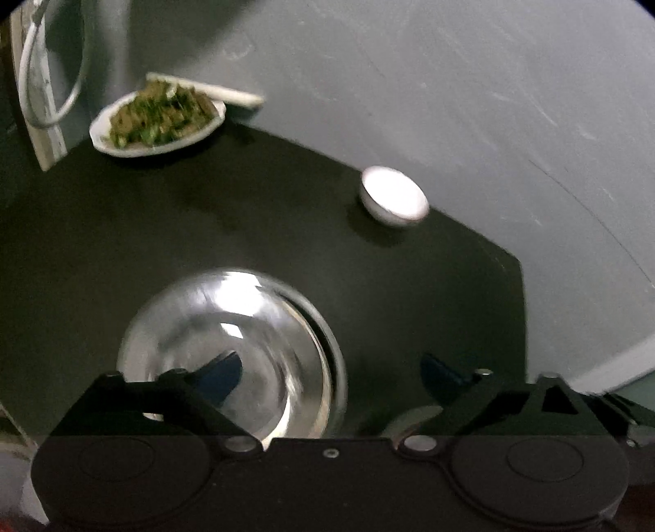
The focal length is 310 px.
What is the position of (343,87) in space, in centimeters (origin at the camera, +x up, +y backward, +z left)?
(24.8, -33.2, -1.8)

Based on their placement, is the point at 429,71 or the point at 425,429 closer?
the point at 425,429

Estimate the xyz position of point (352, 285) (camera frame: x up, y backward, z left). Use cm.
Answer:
(-0.3, -31.3, -2.3)

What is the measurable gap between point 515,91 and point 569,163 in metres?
0.120

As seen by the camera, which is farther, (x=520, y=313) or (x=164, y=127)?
(x=520, y=313)

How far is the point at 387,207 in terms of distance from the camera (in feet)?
1.106

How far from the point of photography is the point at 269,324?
0.242 m

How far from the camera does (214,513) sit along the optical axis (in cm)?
3.7

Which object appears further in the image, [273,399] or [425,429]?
[273,399]

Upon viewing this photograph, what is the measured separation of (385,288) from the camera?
1.056ft

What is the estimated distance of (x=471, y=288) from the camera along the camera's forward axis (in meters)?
0.360

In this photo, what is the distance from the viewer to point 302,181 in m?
0.374

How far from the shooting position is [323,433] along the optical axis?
0.659ft

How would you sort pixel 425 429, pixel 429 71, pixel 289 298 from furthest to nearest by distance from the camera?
1. pixel 429 71
2. pixel 289 298
3. pixel 425 429

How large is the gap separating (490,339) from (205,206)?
1.194ft

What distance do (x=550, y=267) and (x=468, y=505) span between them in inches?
20.44

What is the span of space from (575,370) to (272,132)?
35.17 inches

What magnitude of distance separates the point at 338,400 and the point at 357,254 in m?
0.169

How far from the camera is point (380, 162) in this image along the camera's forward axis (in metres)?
0.403

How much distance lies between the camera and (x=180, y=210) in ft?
0.986

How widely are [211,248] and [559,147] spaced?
429mm

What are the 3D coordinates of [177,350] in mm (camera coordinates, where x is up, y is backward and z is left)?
(-53, -215, 119)

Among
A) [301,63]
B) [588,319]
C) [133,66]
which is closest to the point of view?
[301,63]
